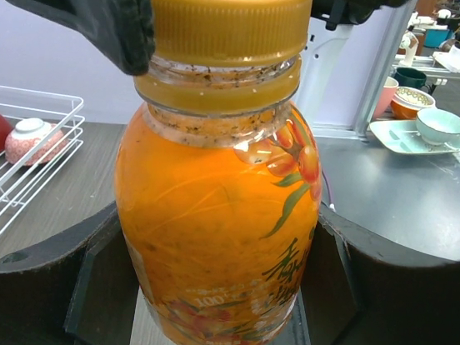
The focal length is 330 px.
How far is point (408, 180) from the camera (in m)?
0.699
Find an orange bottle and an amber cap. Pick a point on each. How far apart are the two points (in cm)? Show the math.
Orange bottle: pixel (217, 229), depth ≈ 7.7 cm
Amber cap: pixel (224, 8), depth ≈ 5.5 cm
Offset in the image plane ≈ 4.2 cm
Depth offset = 7.7 - 5.5 = 2.2 cm
Distance = √(offset in the image plane² + depth offset²) = √(4.2² + 2.2²) = 4.7 cm
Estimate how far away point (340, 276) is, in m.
0.085
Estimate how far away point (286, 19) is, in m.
0.061
